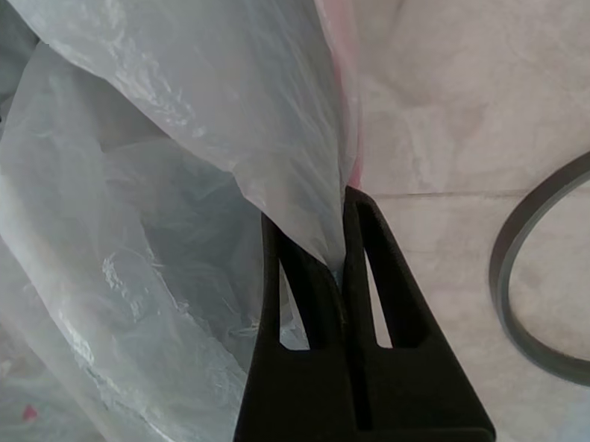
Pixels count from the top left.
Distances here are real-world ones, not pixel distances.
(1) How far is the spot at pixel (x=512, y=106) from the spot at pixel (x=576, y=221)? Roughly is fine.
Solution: approx 12 cm
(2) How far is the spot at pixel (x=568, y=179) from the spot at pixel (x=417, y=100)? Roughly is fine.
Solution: approx 13 cm
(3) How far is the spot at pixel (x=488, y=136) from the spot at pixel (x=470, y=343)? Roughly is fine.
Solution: approx 21 cm
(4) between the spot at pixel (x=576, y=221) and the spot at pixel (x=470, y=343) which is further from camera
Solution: The spot at pixel (x=470, y=343) is the farther one.
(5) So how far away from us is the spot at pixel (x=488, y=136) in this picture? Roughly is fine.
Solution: 36 cm.
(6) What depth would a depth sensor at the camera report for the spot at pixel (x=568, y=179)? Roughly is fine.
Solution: 37 cm or so.
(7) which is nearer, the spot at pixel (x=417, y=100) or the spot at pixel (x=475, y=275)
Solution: Going with the spot at pixel (x=417, y=100).
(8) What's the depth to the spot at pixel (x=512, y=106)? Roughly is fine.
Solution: Around 35 cm.
